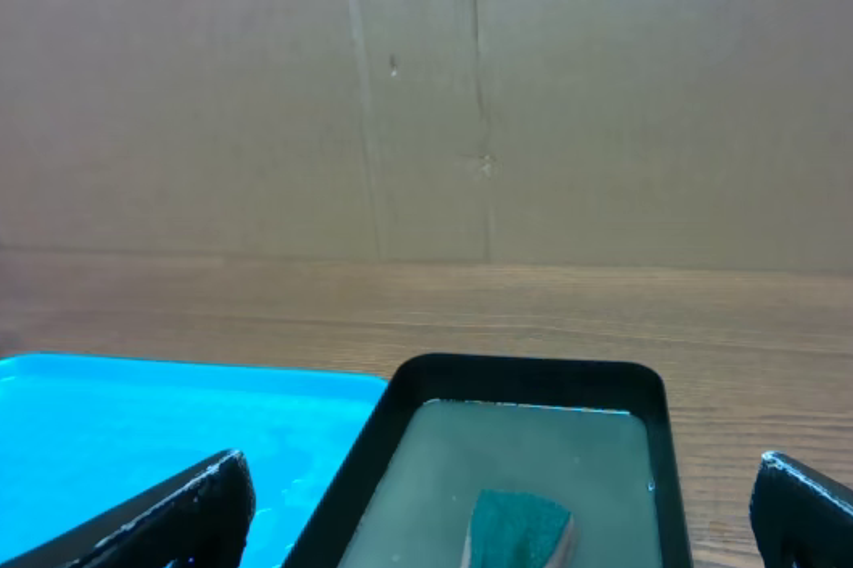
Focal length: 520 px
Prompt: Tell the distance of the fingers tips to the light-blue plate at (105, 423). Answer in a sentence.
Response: From the end effector fingertips to the light-blue plate it is 44.2 centimeters.

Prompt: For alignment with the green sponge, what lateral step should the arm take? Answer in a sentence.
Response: Lining my fingers up with the green sponge takes a sideways move of 1.0 centimeters right.

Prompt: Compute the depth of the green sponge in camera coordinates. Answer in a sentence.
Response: From the viewpoint of this photo, the green sponge is 26.1 centimeters away.

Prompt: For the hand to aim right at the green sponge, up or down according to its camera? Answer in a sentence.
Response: In this camera frame, the fingers aim at the green sponge once they move down.

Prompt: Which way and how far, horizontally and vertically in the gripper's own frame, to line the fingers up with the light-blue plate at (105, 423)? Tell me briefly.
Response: It's 31.0 centimeters left and 19.4 centimeters down.

